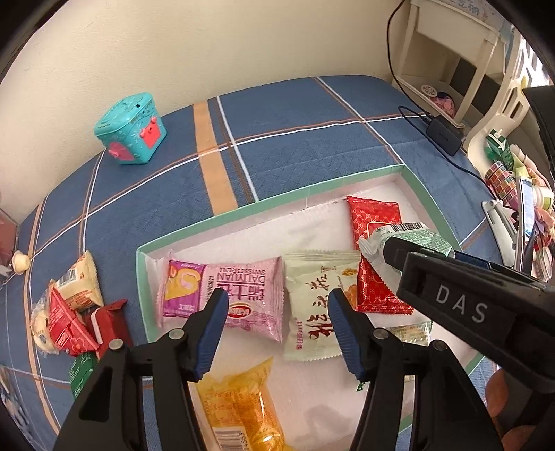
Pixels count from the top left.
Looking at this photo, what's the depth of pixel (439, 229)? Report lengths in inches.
7.0
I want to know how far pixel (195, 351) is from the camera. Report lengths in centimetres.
6.7
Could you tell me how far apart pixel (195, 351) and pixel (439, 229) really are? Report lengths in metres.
0.236
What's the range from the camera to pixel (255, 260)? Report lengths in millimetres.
186
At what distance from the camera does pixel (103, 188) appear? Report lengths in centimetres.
23.2
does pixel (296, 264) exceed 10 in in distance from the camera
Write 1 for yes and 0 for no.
0
